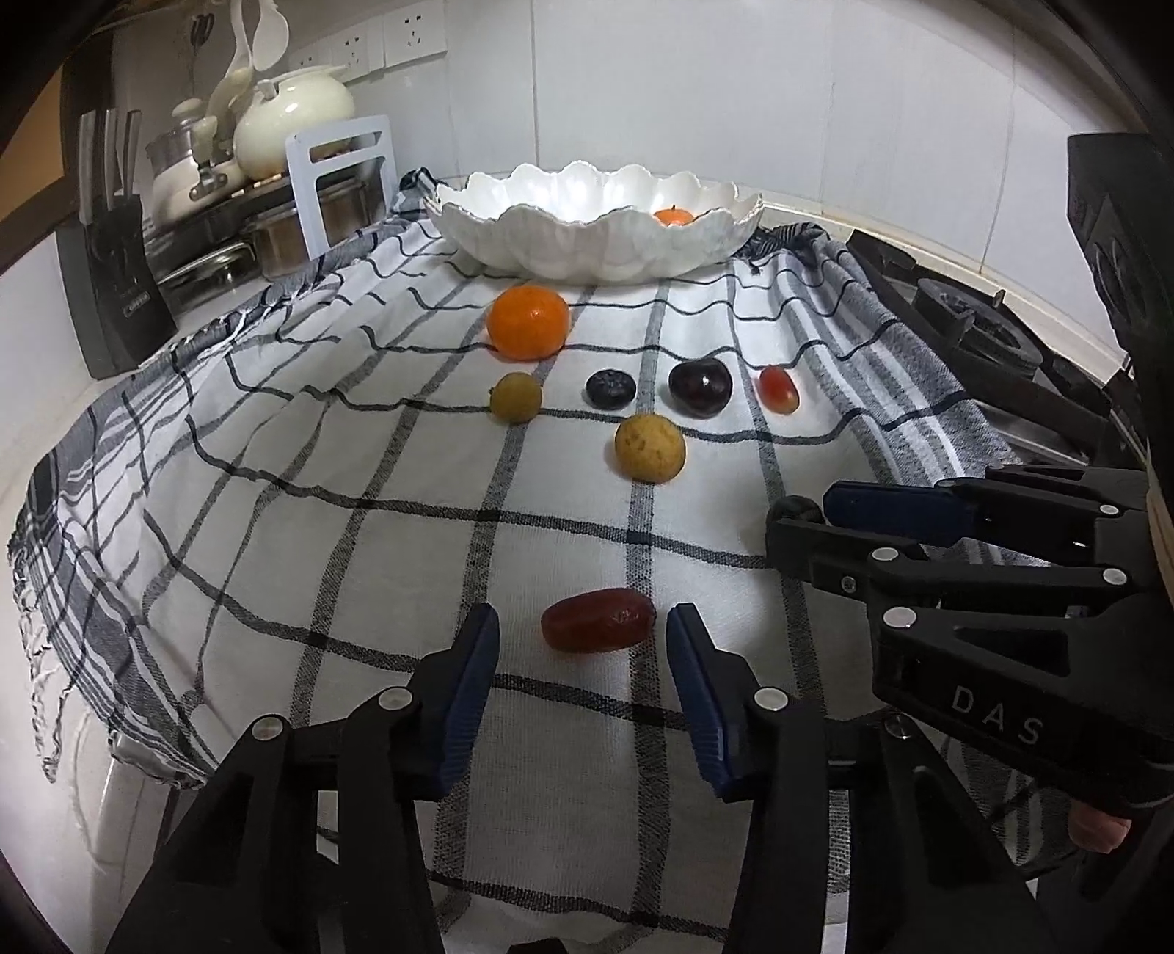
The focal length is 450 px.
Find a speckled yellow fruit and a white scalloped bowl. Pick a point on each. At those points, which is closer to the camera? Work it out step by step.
Speckled yellow fruit: at (650, 445), depth ≈ 15.9 cm
White scalloped bowl: at (580, 223), depth ≈ 23.2 cm
Depths: 15.9 < 23.2
Closer: speckled yellow fruit
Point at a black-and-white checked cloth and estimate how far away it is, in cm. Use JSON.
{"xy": [283, 514], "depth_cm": 16.1}
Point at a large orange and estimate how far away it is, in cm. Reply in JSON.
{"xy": [527, 323], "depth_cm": 21.4}
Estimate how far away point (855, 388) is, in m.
0.201
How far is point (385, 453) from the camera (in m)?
0.185
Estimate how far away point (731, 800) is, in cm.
6.3
